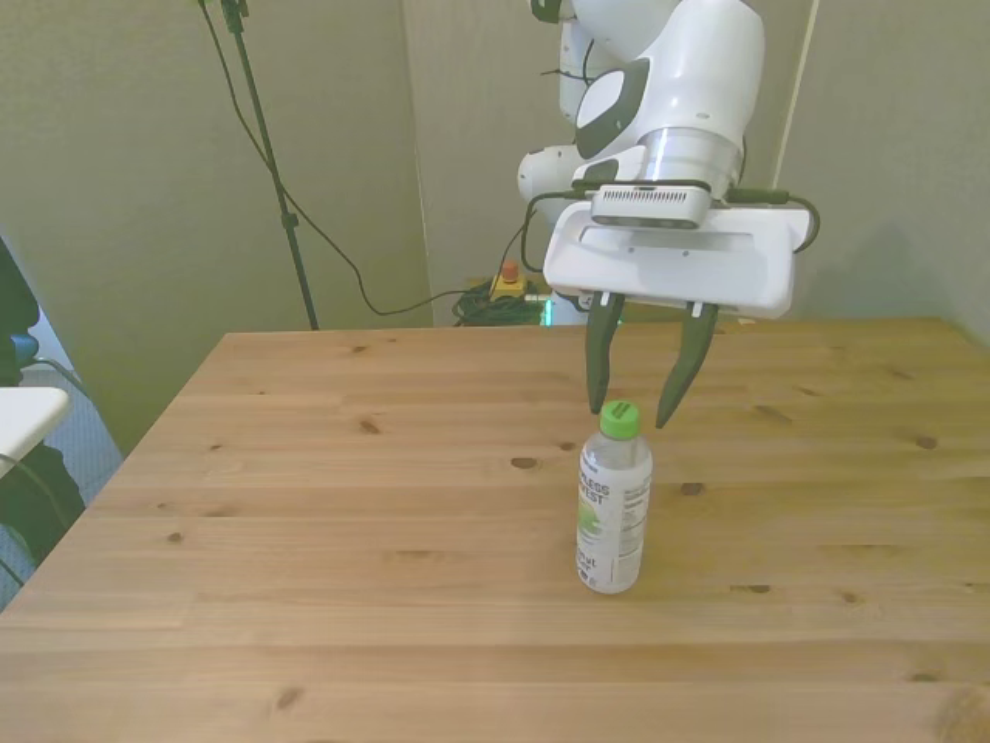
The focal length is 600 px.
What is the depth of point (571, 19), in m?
0.840
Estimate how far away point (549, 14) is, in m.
0.830
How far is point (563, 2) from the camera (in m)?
0.809
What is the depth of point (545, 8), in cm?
82.1
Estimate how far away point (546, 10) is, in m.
0.822
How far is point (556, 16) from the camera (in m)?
0.831
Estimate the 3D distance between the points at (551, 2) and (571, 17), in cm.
4.2
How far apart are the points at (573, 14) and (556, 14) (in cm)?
2.3
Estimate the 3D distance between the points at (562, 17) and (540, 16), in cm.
3.0
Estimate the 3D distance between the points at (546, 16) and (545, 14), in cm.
0.4
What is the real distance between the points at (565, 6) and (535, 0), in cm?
4.1
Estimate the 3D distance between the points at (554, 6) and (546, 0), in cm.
1.3
